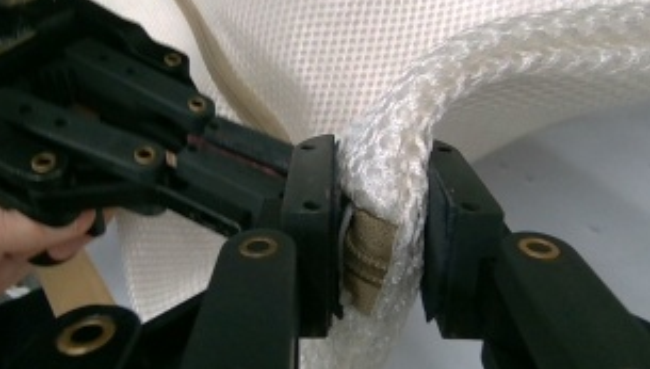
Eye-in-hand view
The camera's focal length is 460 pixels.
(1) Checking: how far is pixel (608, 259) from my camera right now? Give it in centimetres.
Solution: about 14.6 centimetres
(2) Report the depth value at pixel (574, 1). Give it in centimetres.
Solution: about 16.6 centimetres
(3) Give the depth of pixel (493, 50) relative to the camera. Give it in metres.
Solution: about 0.098 metres
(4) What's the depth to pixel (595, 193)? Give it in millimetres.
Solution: about 152 millimetres
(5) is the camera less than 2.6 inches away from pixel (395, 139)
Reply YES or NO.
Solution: NO
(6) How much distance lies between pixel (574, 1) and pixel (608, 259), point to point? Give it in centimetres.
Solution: about 9.4 centimetres
